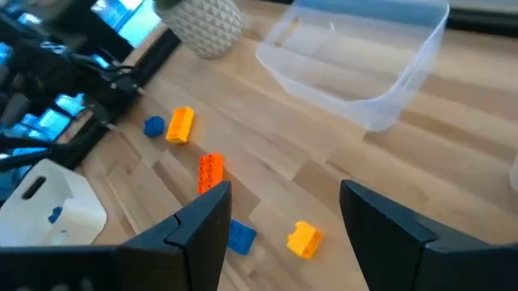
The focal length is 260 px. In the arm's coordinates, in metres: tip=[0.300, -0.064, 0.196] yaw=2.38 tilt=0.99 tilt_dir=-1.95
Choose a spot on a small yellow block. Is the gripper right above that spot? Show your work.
Small yellow block: at (304, 239)
Going straight down, the gripper lands at: (372, 253)
Offset right in the image ~ -0.060 m
Offset up in the image ~ 0.013 m
Image right, in the arm's axes = (cos(yaw), sin(yaw)) = (cos(2.38), sin(2.38)) = (-0.724, 0.690)
Image up, in the arm's axes = (-sin(yaw), cos(yaw)) = (-0.690, -0.724)
Move = offset right * image right + offset up * image up = -0.060 * (-0.724, 0.690) + 0.013 * (-0.690, -0.724) = (0.034, -0.051) m
New position = tip + move = (0.300, -0.064) + (0.034, -0.051) = (0.334, -0.115) m
Distance to move = sqrt(0.034**2 + (-0.051)**2) = 0.061 m
Lined up (within 0.02 m)? 0.061 >= 0.02, so no
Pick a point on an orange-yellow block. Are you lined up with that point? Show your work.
Orange-yellow block: at (211, 161)
Going straight down, the gripper lands at: (372, 253)
Offset right in the image ~ -0.200 m
Offset up in the image ~ 0.139 m
Image right, in the arm's axes = (cos(yaw), sin(yaw)) = (cos(2.38), sin(2.38)) = (-0.724, 0.690)
Image up, in the arm's axes = (-sin(yaw), cos(yaw)) = (-0.690, -0.724)
Move = offset right * image right + offset up * image up = -0.200 * (-0.724, 0.690) + 0.139 * (-0.690, -0.724) = (0.049, -0.239) m
New position = tip + move = (0.300, -0.064) + (0.049, -0.239) = (0.349, -0.303) m
Distance to move = sqrt(0.049**2 + (-0.239)**2) = 0.244 m
Lined up (within 0.02 m)? 0.244 >= 0.02, so no
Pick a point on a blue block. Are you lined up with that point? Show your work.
Blue block: at (244, 234)
Going straight down, the gripper lands at: (372, 253)
Offset right in the image ~ -0.141 m
Offset up in the image ~ 0.027 m
Image right, in the arm's axes = (cos(yaw), sin(yaw)) = (cos(2.38), sin(2.38)) = (-0.724, 0.690)
Image up, in the arm's axes = (-sin(yaw), cos(yaw)) = (-0.690, -0.724)
Move = offset right * image right + offset up * image up = -0.141 * (-0.724, 0.690) + 0.027 * (-0.690, -0.724) = (0.083, -0.117) m
New position = tip + move = (0.300, -0.064) + (0.083, -0.117) = (0.383, -0.181) m
Distance to move = sqrt(0.083**2 + (-0.117)**2) = 0.143 m
Lined up (within 0.02 m)? 0.143 >= 0.02, so no
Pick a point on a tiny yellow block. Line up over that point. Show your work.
Tiny yellow block: at (180, 124)
Going straight down, the gripper lands at: (372, 253)
Offset right in the image ~ -0.277 m
Offset up in the image ~ 0.230 m
Image right, in the arm's axes = (cos(yaw), sin(yaw)) = (cos(2.38), sin(2.38)) = (-0.724, 0.690)
Image up, in the arm's axes = (-sin(yaw), cos(yaw)) = (-0.690, -0.724)
Move = offset right * image right + offset up * image up = -0.277 * (-0.724, 0.690) + 0.230 * (-0.690, -0.724) = (0.042, -0.358) m
New position = tip + move = (0.300, -0.064) + (0.042, -0.358) = (0.342, -0.422) m
Distance to move = sqrt(0.042**2 + (-0.358)**2) = 0.360 m
Lined up before the move (within 0.02 m)? 0.360 >= 0.02, so no
